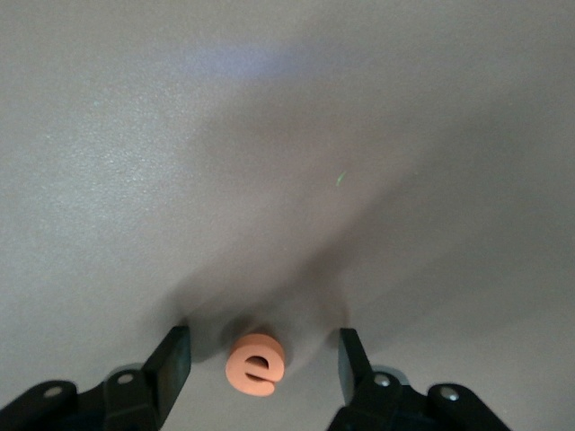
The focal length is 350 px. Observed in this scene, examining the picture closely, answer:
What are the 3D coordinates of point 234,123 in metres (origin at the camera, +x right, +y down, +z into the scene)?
(-0.021, -0.036, 0.133)

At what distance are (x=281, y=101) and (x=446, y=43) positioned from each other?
65 millimetres

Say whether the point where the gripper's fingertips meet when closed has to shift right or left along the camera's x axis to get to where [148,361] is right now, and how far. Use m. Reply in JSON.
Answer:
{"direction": "left", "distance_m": 0.040}

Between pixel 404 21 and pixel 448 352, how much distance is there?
5.53 inches

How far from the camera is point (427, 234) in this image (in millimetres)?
144

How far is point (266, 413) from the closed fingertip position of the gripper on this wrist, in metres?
0.03

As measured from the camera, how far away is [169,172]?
0.14 m

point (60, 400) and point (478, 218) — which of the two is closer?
point (60, 400)

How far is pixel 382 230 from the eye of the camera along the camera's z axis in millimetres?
143

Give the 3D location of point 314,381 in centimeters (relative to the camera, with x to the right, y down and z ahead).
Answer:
(1.1, 7.6, 16.0)

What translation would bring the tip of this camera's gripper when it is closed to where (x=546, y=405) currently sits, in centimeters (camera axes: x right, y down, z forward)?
(13.4, 3.1, 0.2)

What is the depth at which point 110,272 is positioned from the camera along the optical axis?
14.6 centimetres

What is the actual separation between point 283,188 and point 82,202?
0.08 m

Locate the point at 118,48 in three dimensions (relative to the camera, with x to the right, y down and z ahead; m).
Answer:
(-0.063, -0.061, 0.126)

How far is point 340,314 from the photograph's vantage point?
15.2cm

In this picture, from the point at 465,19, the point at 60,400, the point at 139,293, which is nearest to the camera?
the point at 60,400

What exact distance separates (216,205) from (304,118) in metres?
0.05

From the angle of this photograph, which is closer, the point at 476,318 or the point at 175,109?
the point at 175,109

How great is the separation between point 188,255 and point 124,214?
3.0 centimetres

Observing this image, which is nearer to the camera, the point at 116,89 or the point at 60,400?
the point at 60,400

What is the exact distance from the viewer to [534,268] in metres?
0.15

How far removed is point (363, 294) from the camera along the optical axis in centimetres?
15.0

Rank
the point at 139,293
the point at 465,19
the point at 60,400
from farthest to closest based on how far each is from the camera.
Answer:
the point at 139,293
the point at 465,19
the point at 60,400

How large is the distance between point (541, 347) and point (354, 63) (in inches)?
5.96

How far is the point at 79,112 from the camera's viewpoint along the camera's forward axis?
0.13 m

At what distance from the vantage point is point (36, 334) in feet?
0.50

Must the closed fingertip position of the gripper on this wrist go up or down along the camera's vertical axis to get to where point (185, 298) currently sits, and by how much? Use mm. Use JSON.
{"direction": "up", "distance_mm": 25}
